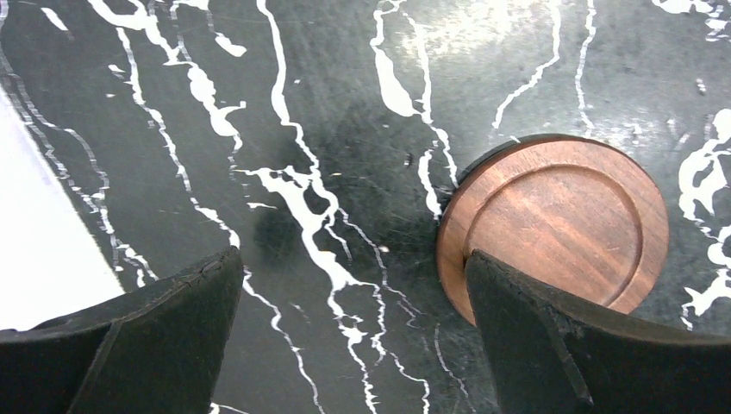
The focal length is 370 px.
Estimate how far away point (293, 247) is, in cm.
16.2
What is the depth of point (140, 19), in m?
0.14
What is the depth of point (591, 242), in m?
0.14
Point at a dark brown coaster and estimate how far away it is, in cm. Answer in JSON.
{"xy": [552, 224], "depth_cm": 13.8}
